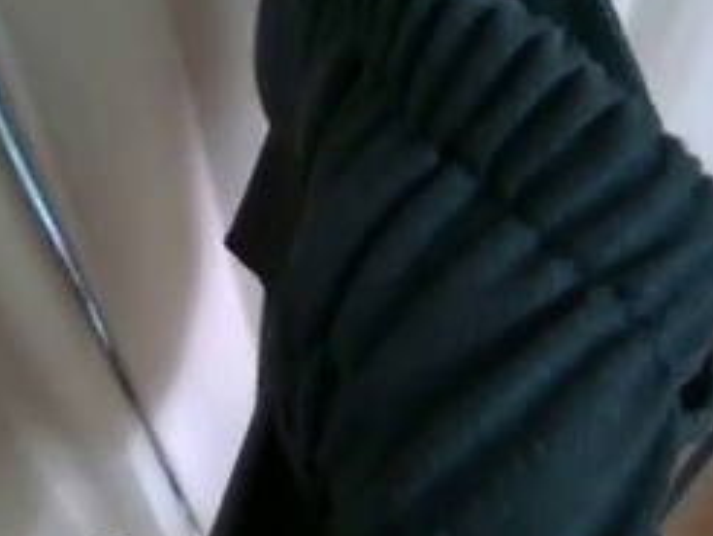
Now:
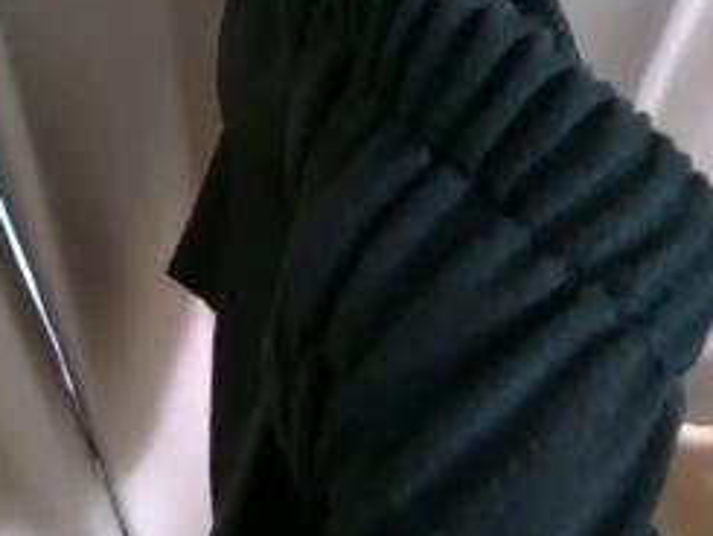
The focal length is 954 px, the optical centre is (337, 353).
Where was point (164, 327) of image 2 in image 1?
[183, 273]
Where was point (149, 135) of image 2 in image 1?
[148, 92]
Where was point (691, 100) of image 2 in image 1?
[650, 9]
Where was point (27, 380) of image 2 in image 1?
[65, 333]
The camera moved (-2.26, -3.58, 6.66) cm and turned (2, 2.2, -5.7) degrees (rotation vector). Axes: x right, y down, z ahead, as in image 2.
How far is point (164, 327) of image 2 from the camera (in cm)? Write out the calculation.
In image 1: (183, 273)
Lens distortion: small
Without the rotation = (183, 273) rotated by (-2, -2.2, 5.7) degrees = (153, 289)
Shift in y = 289 - 327 = -38 px
Pixels from centre = 289 - 353 = -64 px
Depth = (focal length * move down - pixels from centre * move ahead) / shift = (954 * (-3.58) - (-64) * 6.66) / (-38) = (-3415.32 - (-426.24)) / (-38) = -2989.08 / (-38) = 78.7 cm
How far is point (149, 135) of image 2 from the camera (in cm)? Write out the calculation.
In image 1: (148, 92)
Lens distortion: small
Without the rotation = (148, 92) rotated by (-2, -2.2, 5.7) degrees = (137, 106)
Shift in y = 106 - 135 = -29 px
Pixels from centre = 106 - 353 = -247 px
Depth = (focal length * move down - pixels from centre * move ahead) / shift = (954 * (-3.58) - (-247) * 6.66) / (-29) = (-3415.32 - (-1645.02)) / (-29) = -1770.3 / (-29) = 61.0 cm
